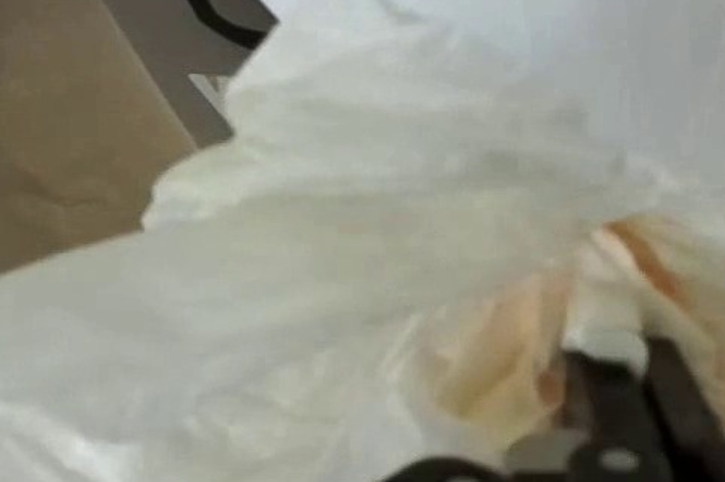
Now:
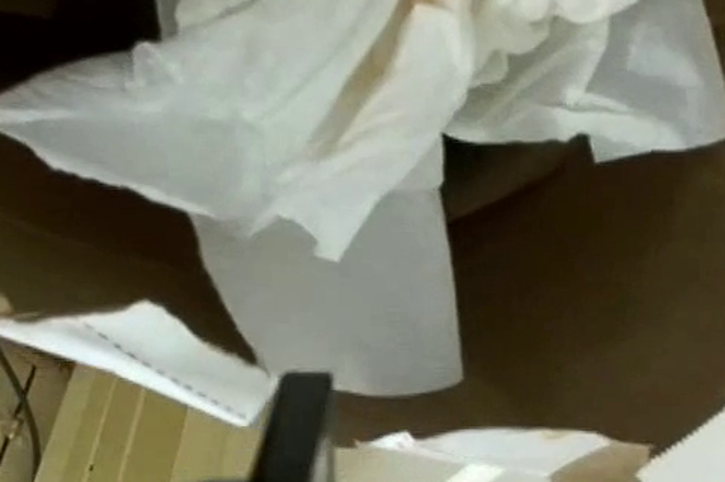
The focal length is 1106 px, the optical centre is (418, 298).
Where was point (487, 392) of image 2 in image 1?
out of view
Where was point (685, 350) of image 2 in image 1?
out of view
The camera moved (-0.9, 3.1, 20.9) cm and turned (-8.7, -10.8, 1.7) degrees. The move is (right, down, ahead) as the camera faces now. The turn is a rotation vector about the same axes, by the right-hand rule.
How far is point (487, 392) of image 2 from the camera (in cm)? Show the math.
Same point in image 1: out of view, so can't triangulate
Depth by eye: about 31.3 cm
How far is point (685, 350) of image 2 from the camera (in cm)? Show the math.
Same point in image 1: out of view, so can't triangulate
Depth by eye: about 34.4 cm
